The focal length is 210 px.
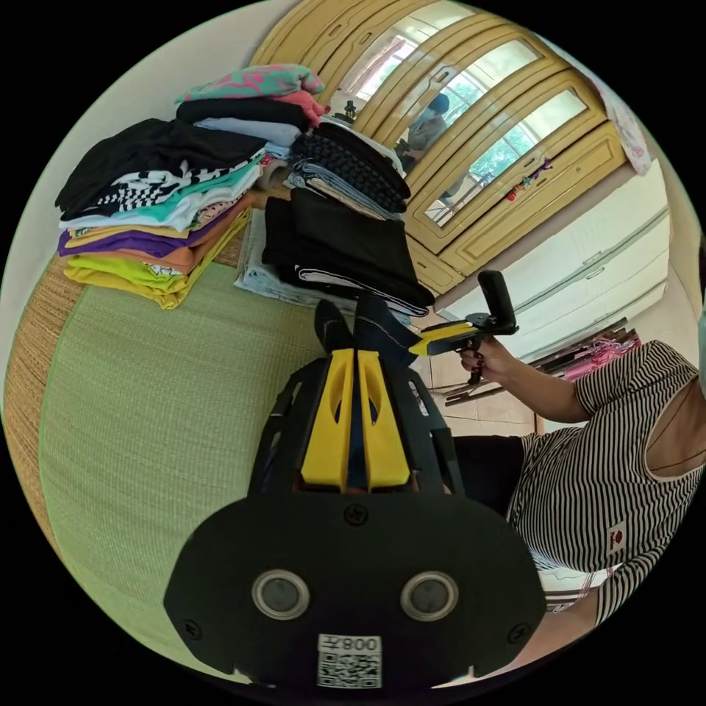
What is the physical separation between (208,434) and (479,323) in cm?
46.2

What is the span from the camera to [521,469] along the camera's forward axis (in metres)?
0.350

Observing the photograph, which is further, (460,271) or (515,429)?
(515,429)

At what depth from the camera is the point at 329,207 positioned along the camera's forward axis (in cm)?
38.1

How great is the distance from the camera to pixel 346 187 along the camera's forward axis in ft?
1.678

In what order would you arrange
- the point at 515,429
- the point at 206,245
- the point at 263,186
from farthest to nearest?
the point at 515,429 > the point at 263,186 > the point at 206,245

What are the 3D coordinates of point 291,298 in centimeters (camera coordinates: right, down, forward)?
(-12.4, -11.8, 38.6)

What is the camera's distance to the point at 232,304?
0.332 metres

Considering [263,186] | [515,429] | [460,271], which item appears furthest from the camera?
[515,429]

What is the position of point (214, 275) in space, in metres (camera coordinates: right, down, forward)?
(-0.275, -0.163, 0.330)

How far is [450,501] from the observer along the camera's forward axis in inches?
1.89

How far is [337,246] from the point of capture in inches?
12.10

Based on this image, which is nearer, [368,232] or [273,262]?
[273,262]

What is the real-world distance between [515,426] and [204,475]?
9.225 ft

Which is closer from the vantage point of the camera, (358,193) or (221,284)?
(221,284)

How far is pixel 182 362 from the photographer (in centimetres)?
25.9

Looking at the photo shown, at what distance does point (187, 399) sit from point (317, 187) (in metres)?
0.681

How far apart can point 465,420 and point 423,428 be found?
1.724 meters

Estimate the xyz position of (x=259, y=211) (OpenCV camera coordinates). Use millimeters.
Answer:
(-234, -361, 398)

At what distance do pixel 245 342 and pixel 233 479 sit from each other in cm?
22.2

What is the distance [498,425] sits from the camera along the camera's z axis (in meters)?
1.738

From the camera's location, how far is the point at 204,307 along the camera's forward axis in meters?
0.303

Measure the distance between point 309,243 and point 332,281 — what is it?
80mm
